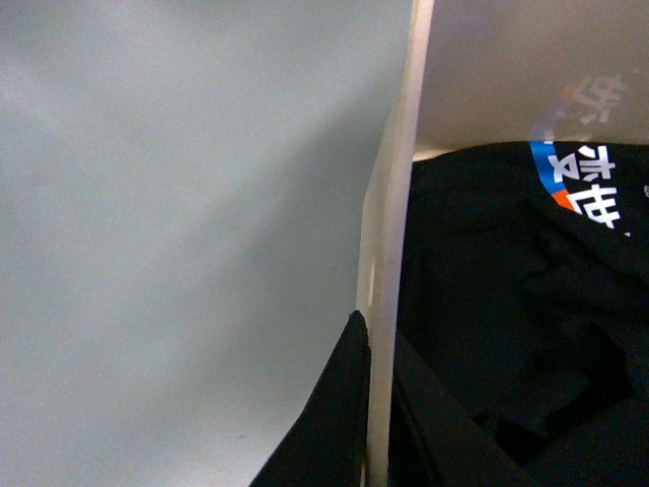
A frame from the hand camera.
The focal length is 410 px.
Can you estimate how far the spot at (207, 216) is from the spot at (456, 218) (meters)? Taking depth into account, the spot at (456, 218) and the spot at (207, 216) are 0.167 m apart.
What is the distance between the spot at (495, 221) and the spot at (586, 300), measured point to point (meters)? The spot at (495, 221) and the spot at (586, 300) sit about 0.064 m from each other.
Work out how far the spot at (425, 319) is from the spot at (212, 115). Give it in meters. Between the spot at (425, 319) and the spot at (212, 115), the distance is 0.213 m.
